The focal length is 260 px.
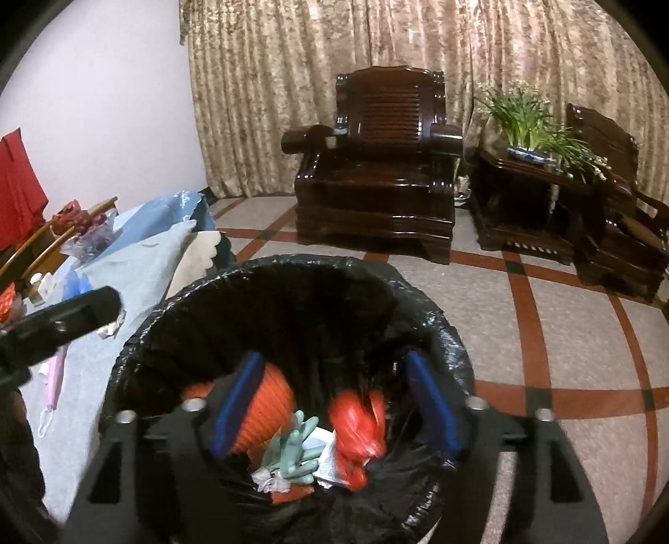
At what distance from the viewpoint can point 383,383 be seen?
0.260m

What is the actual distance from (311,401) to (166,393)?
22.3 centimetres

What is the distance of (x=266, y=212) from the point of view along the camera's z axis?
1.874 m

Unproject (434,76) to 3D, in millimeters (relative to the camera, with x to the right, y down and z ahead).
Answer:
(590, -1239, 1064)

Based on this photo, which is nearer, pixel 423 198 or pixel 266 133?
pixel 423 198

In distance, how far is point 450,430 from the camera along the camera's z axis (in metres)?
0.061

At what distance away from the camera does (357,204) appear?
3.734ft

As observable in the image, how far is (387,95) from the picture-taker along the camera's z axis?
4.147ft

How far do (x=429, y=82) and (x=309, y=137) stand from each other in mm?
873

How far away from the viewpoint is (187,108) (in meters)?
1.764

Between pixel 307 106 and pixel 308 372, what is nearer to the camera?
pixel 308 372

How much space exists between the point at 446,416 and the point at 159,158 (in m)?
2.553

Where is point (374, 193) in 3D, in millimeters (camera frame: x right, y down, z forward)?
(172, -407, 1076)

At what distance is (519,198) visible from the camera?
3.463 ft

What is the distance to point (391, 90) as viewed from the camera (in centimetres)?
124.1

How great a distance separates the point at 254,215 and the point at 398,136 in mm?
1186

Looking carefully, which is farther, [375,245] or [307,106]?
[307,106]

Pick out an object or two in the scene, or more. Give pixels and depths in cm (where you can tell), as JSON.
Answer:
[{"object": "green glove", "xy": [292, 451], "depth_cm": 29.5}, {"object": "black-lined trash bin", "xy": [292, 261], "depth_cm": 29.7}, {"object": "fruit bowl", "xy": [87, 234]}, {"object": "orange foam net", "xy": [267, 401]}, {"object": "tiled floor", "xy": [564, 334]}, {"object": "red plastic bag", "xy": [358, 423]}]
